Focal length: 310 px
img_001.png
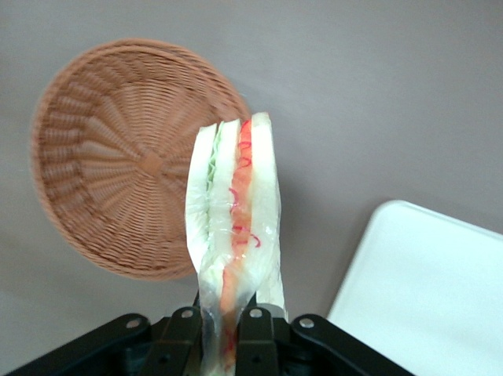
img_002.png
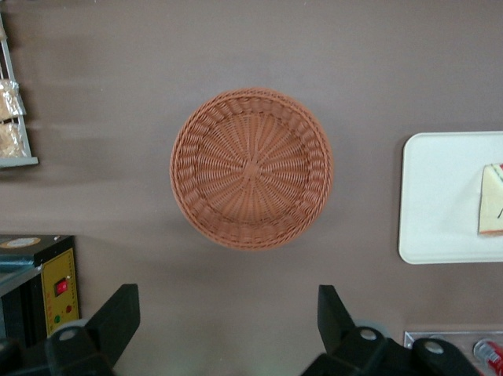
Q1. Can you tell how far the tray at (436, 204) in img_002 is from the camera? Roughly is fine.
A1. Around 61 centimetres.

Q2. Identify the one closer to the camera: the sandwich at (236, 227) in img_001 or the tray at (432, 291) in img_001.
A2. The nearer one is the sandwich.

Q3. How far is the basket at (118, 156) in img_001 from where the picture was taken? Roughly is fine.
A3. Roughly 41 centimetres from the viewpoint.

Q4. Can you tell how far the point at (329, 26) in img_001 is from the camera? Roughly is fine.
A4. 37 centimetres, roughly.

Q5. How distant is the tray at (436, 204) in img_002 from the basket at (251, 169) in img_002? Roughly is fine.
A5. It comes to 38 centimetres.

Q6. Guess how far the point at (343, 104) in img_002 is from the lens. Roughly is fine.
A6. 58 centimetres, roughly.

